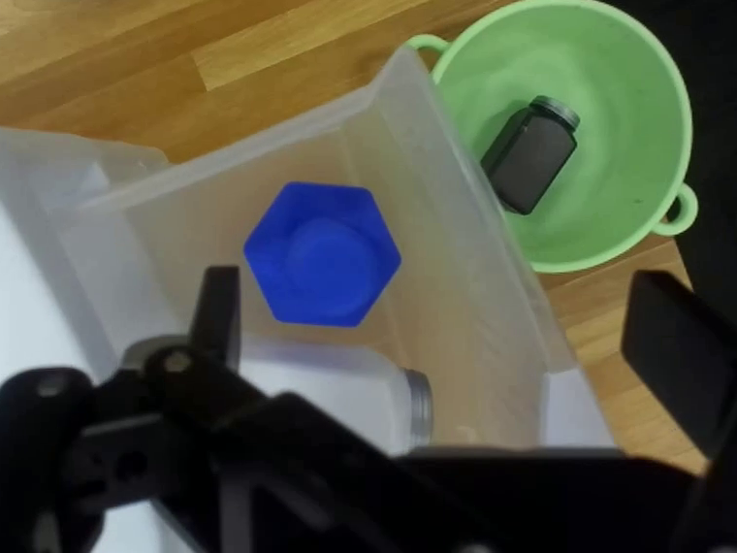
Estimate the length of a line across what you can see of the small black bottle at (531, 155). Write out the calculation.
Actual span ≈ 4.2 cm
Opposite edges: (499, 132), (557, 173)
Span in pixels = sqrt((557 - 499)^2 + (173 - 132)^2) = 71 px
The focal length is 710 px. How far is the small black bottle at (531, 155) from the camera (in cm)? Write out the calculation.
Depth = focal length * actual span / span in pixels = 710 * 4.2 / 71 = 42.0 cm
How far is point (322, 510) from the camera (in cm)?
8.0
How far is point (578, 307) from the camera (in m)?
0.471
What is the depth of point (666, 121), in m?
0.421
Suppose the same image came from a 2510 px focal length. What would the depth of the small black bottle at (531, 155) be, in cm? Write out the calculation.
Depth = focal length * actual span / span in pixels = 2510 * 4.2 / 71 = 148.5 cm
